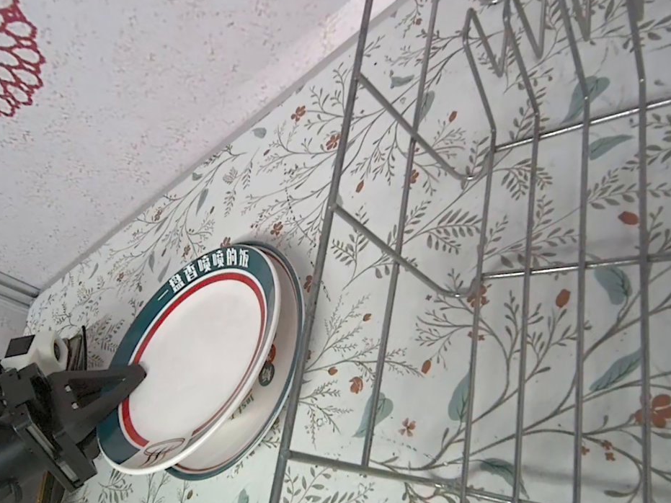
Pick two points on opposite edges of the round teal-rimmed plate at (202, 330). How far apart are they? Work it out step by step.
Real size ~ 19.7 cm
Edge pixels: (115, 466), (264, 251)
Size in the image = sqrt((264 - 115)**2 + (466 - 251)**2) = 262 px
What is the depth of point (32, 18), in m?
0.503
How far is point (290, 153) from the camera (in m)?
0.485
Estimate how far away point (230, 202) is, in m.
0.528
